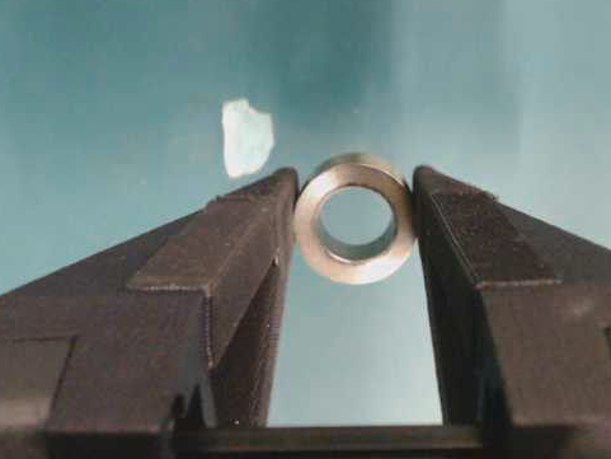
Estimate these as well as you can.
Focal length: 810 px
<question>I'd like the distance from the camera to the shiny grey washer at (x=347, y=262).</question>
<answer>6.2 in.</answer>
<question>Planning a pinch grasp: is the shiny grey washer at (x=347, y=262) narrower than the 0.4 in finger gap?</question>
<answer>No.</answer>
